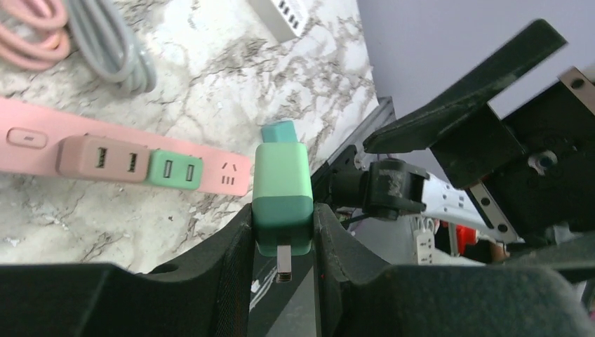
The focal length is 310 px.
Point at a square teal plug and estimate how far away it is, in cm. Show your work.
Pixel: (174, 168)
Edge pixels: (149, 165), (200, 175)
Span in the image = √((200 − 149)² + (175 − 165)²) = 52 px
Physical span ≈ 3.9 cm
Distance = focal length × physical span ÷ span in the image = 310 × 3.9 ÷ 52 = 23.2 cm
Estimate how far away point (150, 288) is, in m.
0.041
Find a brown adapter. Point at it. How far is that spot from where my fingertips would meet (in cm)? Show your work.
Where the fingertips would meet: pixel (285, 210), depth ≈ 14.9 cm
Brown adapter: pixel (95, 158), depth ≈ 17.8 cm
Forward = object depth − fingertip depth = 17.8 − 14.9 = 2.9 cm
Right of the fingertips ≈ -11.4 cm
Down from the fingertips ≈ -2.7 cm
Distance = √(forward² + right² + down²) = √(2.9² + (-11.4)² + (-2.7)²) = 12.1 cm
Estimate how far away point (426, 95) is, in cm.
66.4
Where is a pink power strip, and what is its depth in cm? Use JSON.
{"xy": [36, 126], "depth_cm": 19.0}
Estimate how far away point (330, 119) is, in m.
0.520
